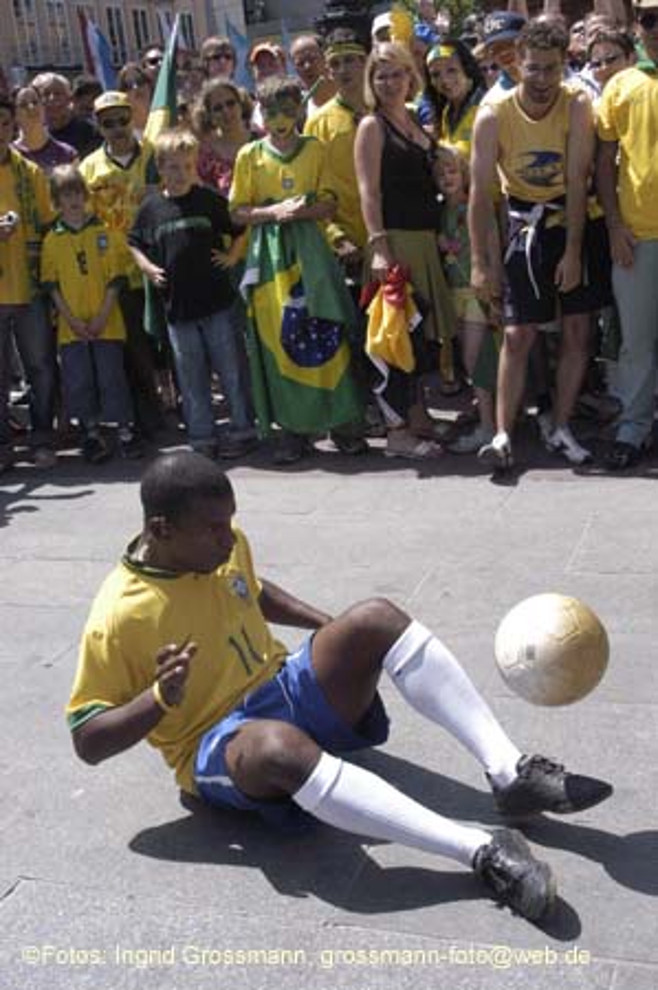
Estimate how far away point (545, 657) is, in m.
3.31
